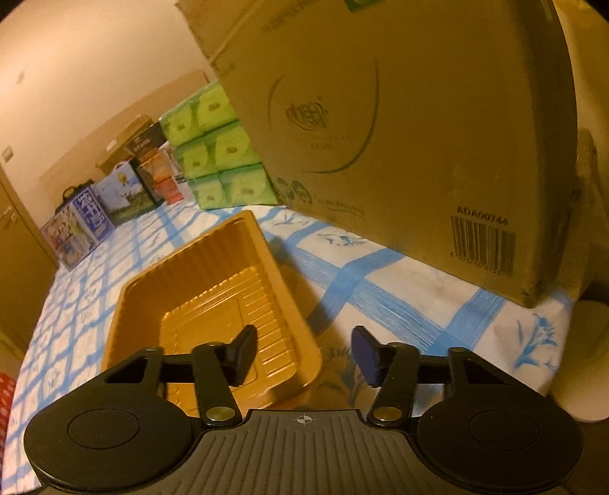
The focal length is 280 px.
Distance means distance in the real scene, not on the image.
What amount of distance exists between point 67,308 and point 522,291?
0.907 meters

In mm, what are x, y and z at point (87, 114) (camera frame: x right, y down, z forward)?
(-1374, -936, 1220)

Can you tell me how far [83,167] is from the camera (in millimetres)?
1294

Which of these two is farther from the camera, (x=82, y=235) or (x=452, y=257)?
(x=82, y=235)

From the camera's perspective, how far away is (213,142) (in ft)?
1.542

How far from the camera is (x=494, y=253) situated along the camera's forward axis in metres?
0.173

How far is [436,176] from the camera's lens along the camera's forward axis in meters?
0.175

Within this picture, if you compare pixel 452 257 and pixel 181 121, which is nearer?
pixel 452 257

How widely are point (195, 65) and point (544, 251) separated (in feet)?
6.887

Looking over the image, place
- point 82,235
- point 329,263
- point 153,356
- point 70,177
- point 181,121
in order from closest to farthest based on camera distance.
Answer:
point 153,356 < point 329,263 < point 181,121 < point 82,235 < point 70,177

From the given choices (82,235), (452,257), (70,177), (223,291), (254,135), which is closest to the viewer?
(452,257)

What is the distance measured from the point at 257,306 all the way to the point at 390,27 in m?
0.278

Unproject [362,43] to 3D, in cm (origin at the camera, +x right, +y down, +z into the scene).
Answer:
(3.6, -13.7, 13.6)

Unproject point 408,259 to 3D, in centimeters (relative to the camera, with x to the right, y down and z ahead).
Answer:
(10.2, -0.3, 26.8)

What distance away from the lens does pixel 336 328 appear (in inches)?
9.14

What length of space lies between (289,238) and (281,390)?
24.4cm

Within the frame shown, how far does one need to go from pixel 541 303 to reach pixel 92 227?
1248 mm

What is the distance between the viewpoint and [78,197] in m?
0.812

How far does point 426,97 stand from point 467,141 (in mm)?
35

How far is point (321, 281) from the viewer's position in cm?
28.0

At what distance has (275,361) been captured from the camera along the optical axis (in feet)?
0.779

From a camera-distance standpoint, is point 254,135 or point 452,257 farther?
point 254,135

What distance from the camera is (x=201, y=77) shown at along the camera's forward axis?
1.528 m
